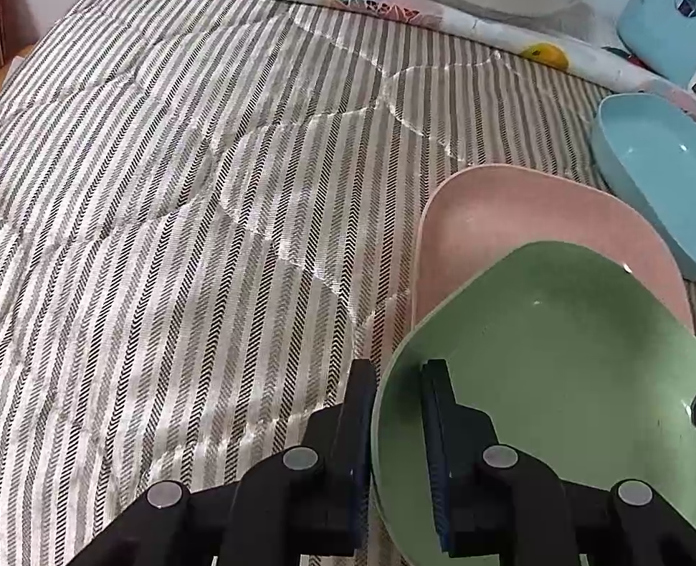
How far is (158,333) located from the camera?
0.16 m

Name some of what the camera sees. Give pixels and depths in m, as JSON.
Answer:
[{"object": "green plate", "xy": [555, 373], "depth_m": 0.145}, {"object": "pink plate", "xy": [517, 214], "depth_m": 0.186}]

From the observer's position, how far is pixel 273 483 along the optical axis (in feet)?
0.24

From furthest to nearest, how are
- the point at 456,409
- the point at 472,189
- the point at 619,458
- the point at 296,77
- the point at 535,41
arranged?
the point at 535,41, the point at 296,77, the point at 472,189, the point at 619,458, the point at 456,409

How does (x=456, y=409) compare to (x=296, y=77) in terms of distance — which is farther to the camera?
(x=296, y=77)

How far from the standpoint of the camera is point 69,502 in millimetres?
125

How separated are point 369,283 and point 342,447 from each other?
0.10m

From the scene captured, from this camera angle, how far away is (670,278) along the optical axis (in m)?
0.17

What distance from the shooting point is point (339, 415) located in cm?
9.5

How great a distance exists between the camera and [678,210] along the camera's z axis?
0.23 meters

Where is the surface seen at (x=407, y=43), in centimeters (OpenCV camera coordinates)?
(3.6, -15.8, 26.0)

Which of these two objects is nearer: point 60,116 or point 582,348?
point 582,348

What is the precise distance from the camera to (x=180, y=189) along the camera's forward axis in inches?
7.41

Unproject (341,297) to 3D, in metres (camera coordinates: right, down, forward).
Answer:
(-0.003, 0.006, 0.178)

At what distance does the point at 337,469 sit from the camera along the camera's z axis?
0.08 metres

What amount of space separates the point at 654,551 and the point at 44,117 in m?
0.30

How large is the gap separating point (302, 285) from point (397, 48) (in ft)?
0.58

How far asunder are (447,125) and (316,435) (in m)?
0.19
